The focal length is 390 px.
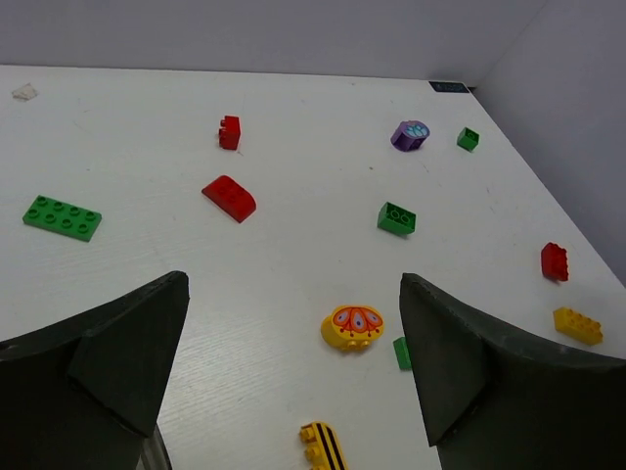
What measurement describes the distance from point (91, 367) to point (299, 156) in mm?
503

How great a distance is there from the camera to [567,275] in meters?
0.60

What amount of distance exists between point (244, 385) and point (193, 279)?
4.82 inches

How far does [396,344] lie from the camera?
1.469ft

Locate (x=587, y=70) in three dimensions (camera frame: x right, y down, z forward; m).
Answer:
(0.527, -0.313, 0.710)

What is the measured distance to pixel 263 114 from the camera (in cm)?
58.3

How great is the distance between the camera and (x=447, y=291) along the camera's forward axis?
52.4cm

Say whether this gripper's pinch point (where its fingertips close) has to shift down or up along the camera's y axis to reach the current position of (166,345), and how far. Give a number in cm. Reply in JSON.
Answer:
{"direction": "down", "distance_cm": 1.9}

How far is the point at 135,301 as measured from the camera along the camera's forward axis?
10.9cm

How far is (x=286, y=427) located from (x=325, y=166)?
354 millimetres

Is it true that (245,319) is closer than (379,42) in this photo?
Yes

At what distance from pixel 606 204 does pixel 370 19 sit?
555 millimetres

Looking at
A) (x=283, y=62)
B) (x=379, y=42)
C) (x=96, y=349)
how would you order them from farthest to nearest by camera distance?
(x=379, y=42) > (x=283, y=62) > (x=96, y=349)

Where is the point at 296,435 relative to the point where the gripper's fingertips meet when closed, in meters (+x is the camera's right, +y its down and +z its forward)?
(-0.003, 0.171, 0.217)

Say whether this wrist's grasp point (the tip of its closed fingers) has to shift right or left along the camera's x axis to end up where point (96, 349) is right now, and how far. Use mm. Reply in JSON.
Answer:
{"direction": "left", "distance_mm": 42}

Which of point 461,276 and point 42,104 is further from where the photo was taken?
point 461,276

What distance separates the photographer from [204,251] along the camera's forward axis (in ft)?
1.42

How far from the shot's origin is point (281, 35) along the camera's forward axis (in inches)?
23.11

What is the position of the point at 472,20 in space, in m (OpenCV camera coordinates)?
(0.314, -0.410, 0.713)

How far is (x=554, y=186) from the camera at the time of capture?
0.79 meters

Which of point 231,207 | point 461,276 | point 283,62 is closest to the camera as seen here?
point 231,207

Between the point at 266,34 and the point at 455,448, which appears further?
the point at 266,34

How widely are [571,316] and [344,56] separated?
551 millimetres

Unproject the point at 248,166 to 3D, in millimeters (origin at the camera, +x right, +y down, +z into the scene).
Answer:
(-77, -97, 519)

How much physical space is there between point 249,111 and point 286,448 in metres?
0.45

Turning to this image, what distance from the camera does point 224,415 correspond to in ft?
1.16

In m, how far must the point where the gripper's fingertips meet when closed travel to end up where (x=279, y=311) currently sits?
0.28
